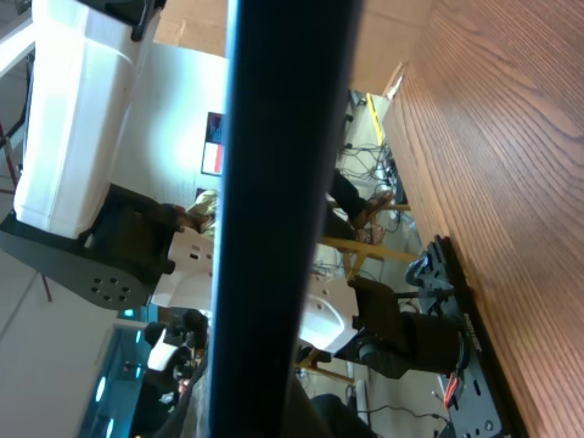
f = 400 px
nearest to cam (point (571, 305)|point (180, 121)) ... point (571, 305)
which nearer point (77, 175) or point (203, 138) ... point (77, 175)
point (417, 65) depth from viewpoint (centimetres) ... 73.8
